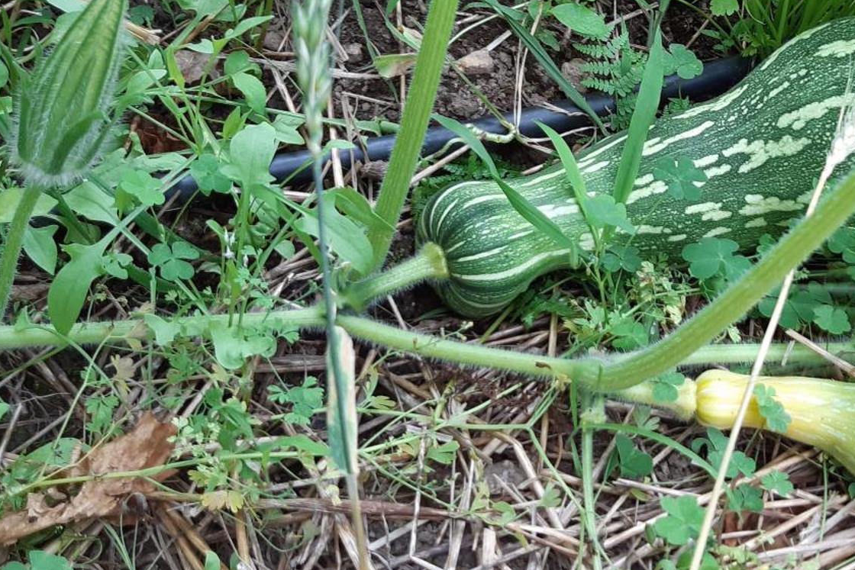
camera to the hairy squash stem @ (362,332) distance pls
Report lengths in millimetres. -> The hairy squash stem @ (362,332) lies at roughly 594 millimeters from the camera.
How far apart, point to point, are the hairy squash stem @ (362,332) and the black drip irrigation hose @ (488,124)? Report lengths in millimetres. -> A string stretched from the hairy squash stem @ (362,332) to the black drip irrigation hose @ (488,124) would measure 143 millimeters.
